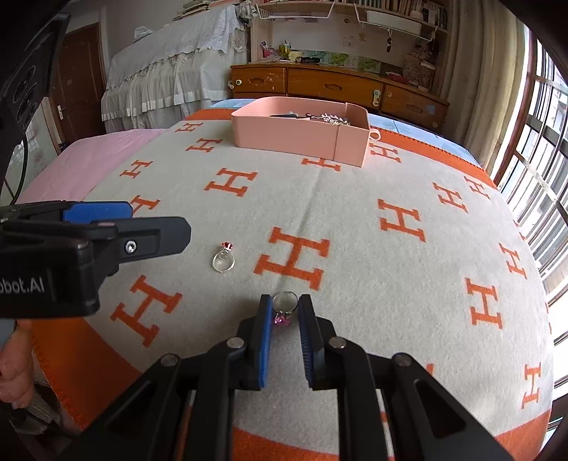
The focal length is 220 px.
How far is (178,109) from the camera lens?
42.56 inches

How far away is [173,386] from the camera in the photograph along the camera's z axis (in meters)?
0.053

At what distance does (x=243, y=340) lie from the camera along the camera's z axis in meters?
0.079

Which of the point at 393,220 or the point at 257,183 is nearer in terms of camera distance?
the point at 393,220

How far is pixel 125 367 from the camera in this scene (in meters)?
0.094

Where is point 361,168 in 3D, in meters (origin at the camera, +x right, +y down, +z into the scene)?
(0.090, -0.088, 0.233)

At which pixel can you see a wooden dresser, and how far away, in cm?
[337,88], 84.3 cm

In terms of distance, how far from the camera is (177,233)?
3.81 inches

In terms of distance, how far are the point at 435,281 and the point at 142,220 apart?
19.1 cm

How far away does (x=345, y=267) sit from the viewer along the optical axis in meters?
0.146

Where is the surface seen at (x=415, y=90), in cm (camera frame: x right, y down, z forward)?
(61.1, -71.6, 68.4)

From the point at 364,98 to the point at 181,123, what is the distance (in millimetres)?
887

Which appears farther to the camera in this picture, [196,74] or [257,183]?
[196,74]

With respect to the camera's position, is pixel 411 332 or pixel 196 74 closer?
pixel 411 332

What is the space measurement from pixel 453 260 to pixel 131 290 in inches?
10.47

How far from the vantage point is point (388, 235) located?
0.166 metres

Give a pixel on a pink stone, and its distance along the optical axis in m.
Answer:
(282, 320), 0.122 m

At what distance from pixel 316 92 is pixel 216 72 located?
2.041 ft

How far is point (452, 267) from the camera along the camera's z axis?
0.144 m
